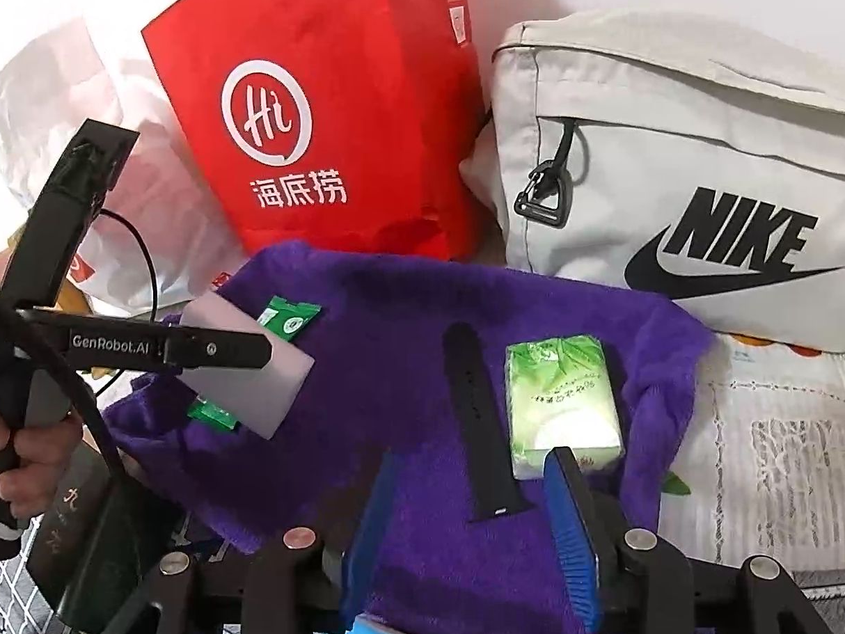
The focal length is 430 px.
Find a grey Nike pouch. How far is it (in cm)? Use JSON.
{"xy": [698, 162], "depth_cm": 19.4}
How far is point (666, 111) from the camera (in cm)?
19.1
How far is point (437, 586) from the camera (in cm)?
18.1
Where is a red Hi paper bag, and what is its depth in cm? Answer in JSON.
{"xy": [319, 74], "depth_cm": 21.0}
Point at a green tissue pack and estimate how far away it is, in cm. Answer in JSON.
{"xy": [559, 388], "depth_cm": 21.6}
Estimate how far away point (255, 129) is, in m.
0.252
